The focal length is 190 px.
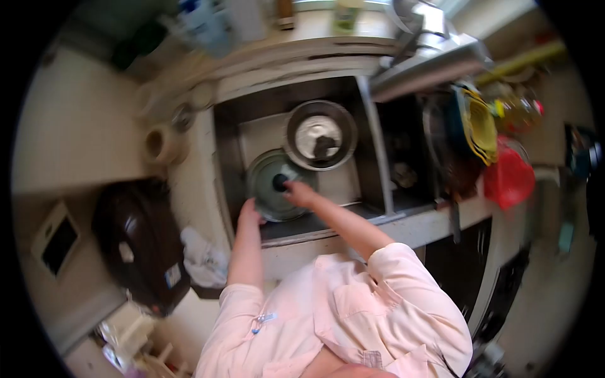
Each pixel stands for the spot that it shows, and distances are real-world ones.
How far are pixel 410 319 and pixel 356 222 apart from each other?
226 mm

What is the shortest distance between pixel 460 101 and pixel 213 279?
786 millimetres

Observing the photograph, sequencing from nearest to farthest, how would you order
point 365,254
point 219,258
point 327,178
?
point 365,254
point 219,258
point 327,178

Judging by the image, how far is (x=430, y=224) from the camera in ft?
1.601

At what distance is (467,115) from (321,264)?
0.520 meters

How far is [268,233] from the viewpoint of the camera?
0.625 metres

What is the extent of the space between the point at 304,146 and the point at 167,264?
562 millimetres

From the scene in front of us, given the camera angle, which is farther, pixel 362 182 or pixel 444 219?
pixel 362 182

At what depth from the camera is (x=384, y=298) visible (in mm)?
234

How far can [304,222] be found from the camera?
0.676 m

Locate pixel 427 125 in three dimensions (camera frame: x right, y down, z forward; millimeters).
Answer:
(310, -172, 405)

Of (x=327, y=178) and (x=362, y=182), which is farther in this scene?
(x=327, y=178)

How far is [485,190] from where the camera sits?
47.9 centimetres

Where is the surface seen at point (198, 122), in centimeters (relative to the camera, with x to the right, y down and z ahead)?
(-29.3, -19.0, 44.1)

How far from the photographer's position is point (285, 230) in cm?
64.8

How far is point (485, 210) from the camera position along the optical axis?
0.485m

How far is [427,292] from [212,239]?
0.497 meters

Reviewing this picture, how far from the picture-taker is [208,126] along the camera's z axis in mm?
443

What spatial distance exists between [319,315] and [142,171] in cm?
47.2

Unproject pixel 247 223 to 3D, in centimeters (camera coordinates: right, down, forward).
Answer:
(-14.9, 7.8, 47.3)

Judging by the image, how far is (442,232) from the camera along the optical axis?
482 millimetres

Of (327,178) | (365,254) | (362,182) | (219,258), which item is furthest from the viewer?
(327,178)
